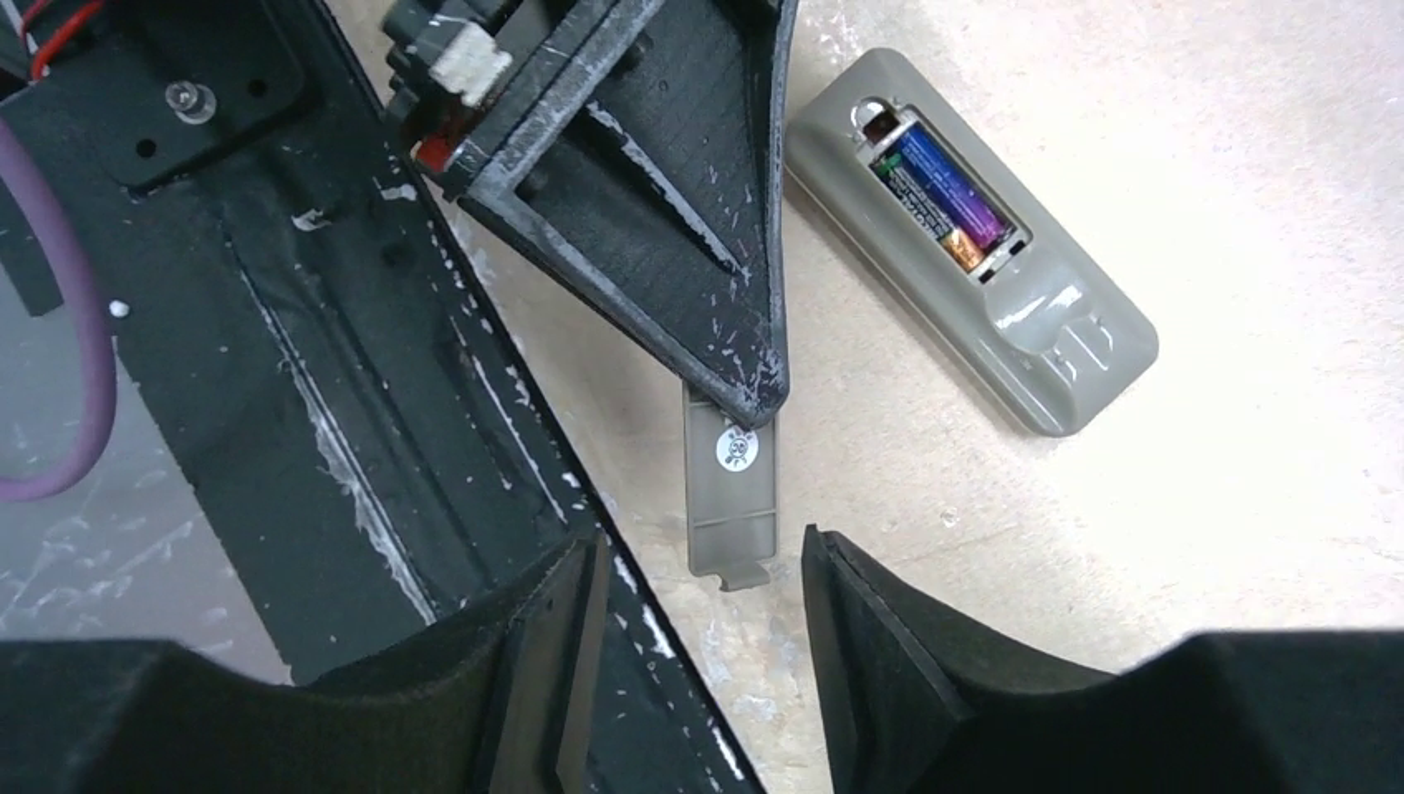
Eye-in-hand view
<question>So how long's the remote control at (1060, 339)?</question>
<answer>12.9 cm, roughly.</answer>
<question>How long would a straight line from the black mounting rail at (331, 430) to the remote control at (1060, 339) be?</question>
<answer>About 23.0 cm, straight-line.</answer>
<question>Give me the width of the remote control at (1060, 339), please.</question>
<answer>It measures about 5.1 cm.</answer>
